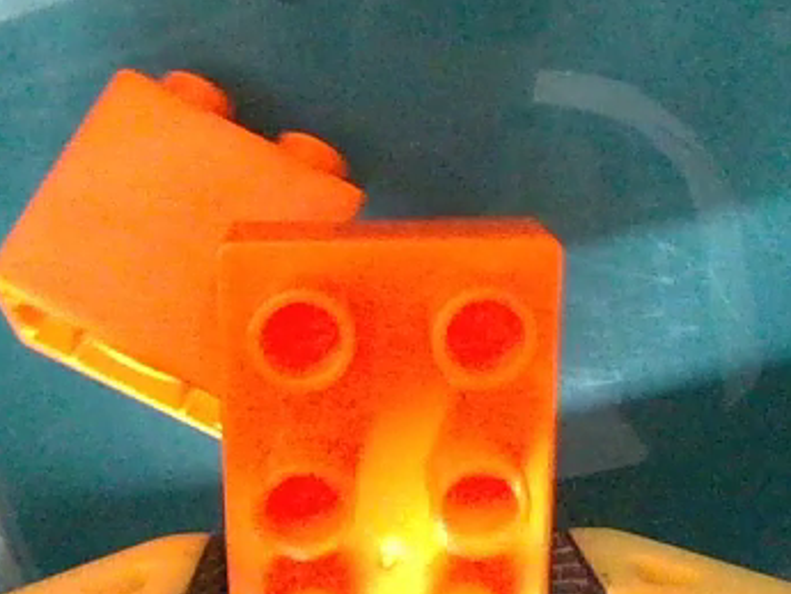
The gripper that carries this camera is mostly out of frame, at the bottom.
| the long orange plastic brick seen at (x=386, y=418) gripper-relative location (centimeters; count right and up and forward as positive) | [-0.1, 2.3, -0.4] |
